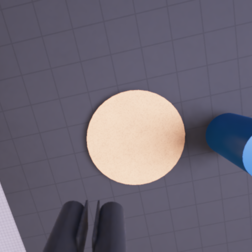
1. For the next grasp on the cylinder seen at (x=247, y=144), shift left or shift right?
Right.
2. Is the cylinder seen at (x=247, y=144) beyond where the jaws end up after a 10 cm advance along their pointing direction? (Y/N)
N.
